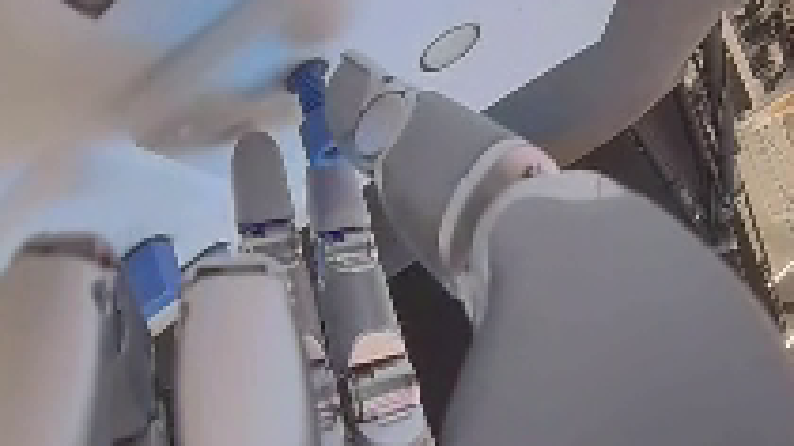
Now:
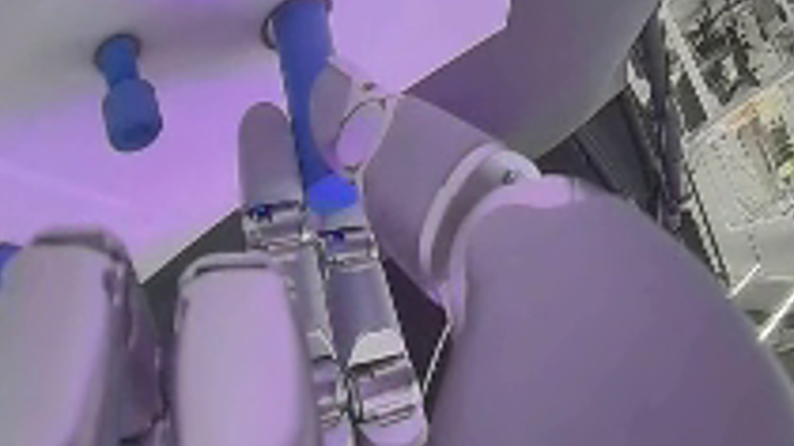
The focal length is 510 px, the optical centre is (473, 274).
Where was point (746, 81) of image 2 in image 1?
[792, 68]
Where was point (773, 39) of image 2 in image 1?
out of view
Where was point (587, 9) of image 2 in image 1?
[667, 22]
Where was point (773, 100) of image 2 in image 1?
out of view
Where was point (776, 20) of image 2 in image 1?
out of view
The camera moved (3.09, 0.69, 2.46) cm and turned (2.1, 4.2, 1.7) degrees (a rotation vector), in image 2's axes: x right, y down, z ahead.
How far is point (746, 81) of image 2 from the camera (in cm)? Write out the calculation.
In image 1: (792, 68)
Lens distortion: too large to triangulate
Depth by eye: about 298.4 cm
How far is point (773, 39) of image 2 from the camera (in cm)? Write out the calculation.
In image 1: out of view, so can't triangulate
Depth by eye: about 292.8 cm
